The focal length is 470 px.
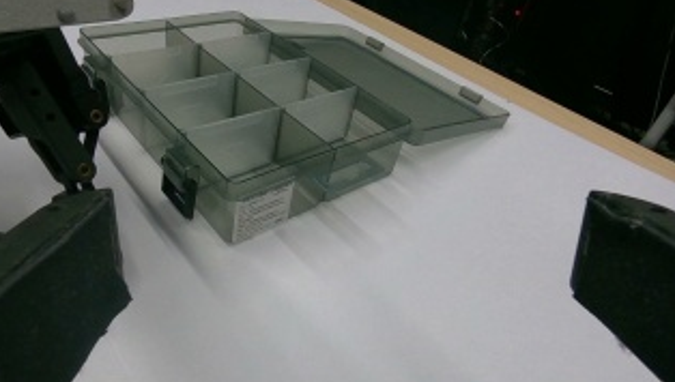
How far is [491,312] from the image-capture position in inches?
9.22

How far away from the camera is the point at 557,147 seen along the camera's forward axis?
37.9 cm

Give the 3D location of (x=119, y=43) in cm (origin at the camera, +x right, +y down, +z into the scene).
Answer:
(-15.5, -10.5, 31.9)

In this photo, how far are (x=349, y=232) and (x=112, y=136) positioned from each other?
16.1 centimetres

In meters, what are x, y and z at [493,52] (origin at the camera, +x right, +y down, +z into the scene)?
(0.648, -0.581, 1.975)

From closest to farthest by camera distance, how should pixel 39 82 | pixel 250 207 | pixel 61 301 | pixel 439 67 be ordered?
1. pixel 61 301
2. pixel 39 82
3. pixel 250 207
4. pixel 439 67

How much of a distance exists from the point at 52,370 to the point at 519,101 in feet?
1.613

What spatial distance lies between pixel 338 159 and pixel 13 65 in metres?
0.150

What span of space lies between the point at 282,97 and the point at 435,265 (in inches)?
6.39

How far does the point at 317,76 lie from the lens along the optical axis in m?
0.332

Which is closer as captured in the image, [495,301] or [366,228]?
[495,301]

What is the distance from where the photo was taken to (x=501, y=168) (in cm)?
34.0

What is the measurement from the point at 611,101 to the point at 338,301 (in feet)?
6.191

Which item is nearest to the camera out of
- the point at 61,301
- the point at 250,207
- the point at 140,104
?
the point at 61,301

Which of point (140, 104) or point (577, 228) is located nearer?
point (140, 104)

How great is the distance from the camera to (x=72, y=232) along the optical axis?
6.7cm

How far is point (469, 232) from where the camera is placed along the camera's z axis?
0.911 ft

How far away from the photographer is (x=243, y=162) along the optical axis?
0.272 m

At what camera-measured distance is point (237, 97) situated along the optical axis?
0.979 ft

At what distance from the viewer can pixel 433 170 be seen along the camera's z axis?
32.1cm

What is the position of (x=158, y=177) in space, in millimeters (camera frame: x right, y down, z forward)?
(-103, -8, 263)

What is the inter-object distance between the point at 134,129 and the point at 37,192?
0.067 m
